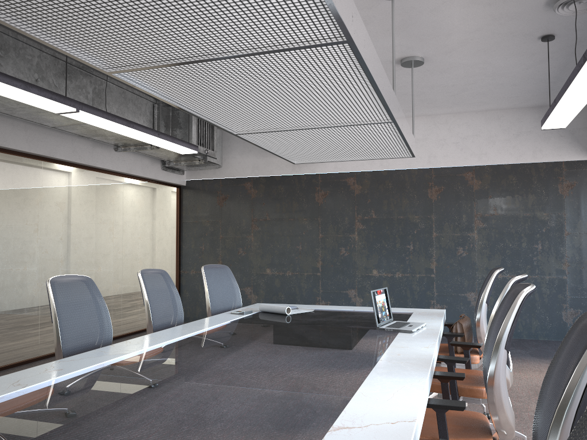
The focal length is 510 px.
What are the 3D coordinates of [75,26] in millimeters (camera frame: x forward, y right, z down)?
(2214, -950, -845)

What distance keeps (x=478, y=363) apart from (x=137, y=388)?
120 inches

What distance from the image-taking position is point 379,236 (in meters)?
8.01

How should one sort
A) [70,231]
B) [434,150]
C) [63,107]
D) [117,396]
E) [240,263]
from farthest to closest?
[240,263] → [434,150] → [70,231] → [63,107] → [117,396]

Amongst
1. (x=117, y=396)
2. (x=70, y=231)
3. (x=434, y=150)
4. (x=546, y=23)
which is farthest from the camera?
(x=434, y=150)

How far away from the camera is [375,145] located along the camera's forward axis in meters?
4.88

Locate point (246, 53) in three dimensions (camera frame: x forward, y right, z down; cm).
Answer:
(249, -23, -81)

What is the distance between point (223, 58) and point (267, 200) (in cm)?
610

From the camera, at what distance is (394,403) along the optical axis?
195cm

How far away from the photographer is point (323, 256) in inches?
326

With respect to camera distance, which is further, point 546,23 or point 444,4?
point 546,23

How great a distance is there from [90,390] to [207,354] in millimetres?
787

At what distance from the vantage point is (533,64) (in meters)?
5.64

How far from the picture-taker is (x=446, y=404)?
2274 mm

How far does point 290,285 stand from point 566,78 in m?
4.92

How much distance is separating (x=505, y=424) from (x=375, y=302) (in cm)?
143

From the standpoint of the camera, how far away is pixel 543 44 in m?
5.09

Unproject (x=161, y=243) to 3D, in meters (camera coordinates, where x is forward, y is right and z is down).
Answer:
(8.58, -2.23, 0.39)

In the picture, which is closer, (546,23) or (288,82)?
(288,82)

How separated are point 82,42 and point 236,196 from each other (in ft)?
21.1

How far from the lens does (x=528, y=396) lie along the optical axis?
4.54m

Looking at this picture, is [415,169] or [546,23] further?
[415,169]

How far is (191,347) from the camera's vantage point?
120 inches
